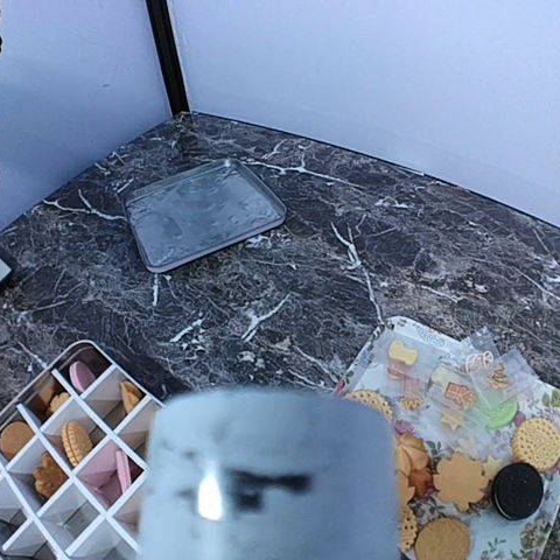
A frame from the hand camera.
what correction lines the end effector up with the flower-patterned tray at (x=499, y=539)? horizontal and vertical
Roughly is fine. Right: 7 inches, down: 7 inches.
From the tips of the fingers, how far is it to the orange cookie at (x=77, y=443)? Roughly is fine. 9 inches.
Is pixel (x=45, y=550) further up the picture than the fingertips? No.
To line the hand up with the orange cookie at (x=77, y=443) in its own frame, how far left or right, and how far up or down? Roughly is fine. Left: 6 inches, down: 5 inches.
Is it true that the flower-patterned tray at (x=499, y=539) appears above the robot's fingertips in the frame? No.
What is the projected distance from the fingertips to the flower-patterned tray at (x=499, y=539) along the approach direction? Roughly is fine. 2 inches.
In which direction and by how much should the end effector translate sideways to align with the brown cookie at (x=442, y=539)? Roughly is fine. Right: 5 inches.
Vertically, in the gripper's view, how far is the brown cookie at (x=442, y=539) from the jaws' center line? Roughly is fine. Down: 7 inches.
